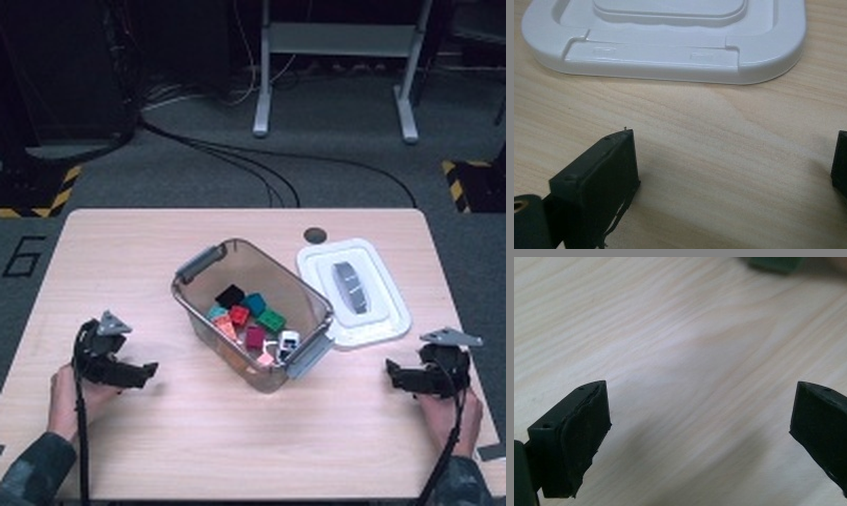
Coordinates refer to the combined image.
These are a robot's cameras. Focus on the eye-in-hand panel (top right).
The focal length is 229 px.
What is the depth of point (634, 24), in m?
0.138
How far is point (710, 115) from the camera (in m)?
0.116
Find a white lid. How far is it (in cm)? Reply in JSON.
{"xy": [664, 47], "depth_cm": 12.3}
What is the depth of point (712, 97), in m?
0.121
